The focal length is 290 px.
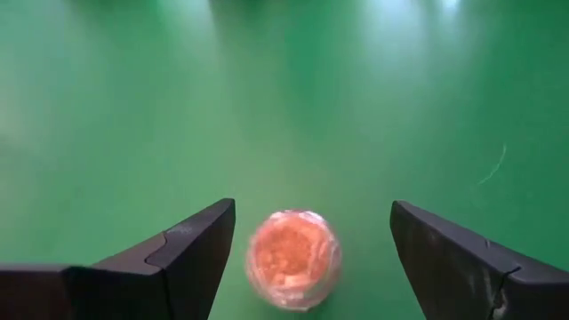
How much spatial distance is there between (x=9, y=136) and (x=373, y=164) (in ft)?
0.895

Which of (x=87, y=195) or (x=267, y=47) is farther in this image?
(x=267, y=47)

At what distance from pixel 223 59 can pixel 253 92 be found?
4.6cm

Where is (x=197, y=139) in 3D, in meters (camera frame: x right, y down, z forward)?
(-0.063, -0.017, 0.204)

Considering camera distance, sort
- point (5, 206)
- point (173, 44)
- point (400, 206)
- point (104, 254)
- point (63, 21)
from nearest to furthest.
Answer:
point (400, 206), point (104, 254), point (5, 206), point (173, 44), point (63, 21)

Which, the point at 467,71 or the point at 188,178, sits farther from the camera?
the point at 467,71

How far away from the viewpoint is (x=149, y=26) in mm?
267

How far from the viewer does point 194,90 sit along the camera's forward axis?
0.740 ft

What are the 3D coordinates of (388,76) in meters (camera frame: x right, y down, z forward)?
(0.077, -0.066, 0.216)

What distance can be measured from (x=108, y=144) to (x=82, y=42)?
0.129m

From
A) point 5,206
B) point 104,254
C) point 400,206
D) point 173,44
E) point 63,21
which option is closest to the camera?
point 400,206

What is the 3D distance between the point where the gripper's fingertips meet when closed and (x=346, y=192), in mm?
72

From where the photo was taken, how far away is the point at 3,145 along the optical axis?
21.6 centimetres

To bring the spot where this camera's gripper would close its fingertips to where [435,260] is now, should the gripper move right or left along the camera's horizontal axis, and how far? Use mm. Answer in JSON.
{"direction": "right", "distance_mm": 30}

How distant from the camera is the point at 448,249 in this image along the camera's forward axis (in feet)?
0.237

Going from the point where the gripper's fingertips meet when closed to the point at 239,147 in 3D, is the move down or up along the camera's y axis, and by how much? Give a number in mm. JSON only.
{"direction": "up", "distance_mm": 30}

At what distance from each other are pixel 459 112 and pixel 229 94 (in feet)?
0.541

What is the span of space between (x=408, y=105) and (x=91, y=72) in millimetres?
260

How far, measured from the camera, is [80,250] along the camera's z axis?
6.83 inches

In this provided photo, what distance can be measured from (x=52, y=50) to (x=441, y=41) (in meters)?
0.341

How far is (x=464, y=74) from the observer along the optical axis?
21.1 centimetres

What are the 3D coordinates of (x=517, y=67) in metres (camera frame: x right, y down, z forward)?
(0.170, -0.071, 0.210)

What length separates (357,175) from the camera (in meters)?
0.181

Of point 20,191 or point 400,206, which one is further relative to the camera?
point 20,191

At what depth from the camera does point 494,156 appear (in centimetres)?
17.9

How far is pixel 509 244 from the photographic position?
15.5 centimetres

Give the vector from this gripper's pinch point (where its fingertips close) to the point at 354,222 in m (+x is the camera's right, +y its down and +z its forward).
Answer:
(0.029, 0.016, 0.058)
